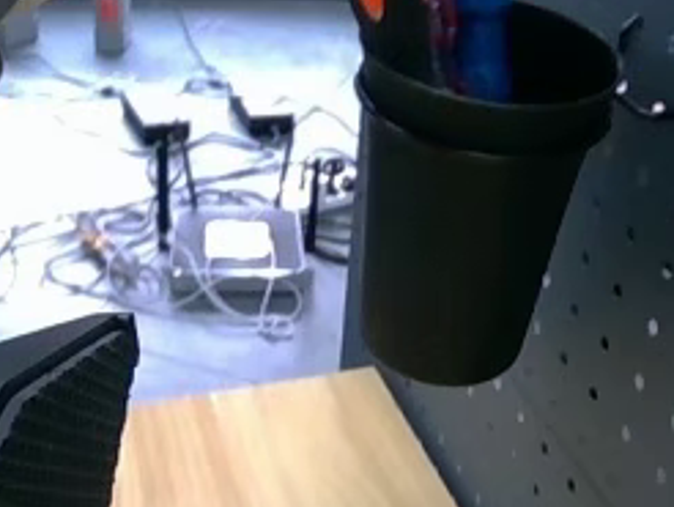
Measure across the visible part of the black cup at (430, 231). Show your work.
True span ≈ 12.5 cm
Edge pixels: (380, 359), (522, 3)
Apparent span = √((522 - 380)² + (359 - 3)²) = 383 px
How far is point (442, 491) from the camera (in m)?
0.562
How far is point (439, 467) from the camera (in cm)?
57.6
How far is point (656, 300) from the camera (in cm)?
35.8
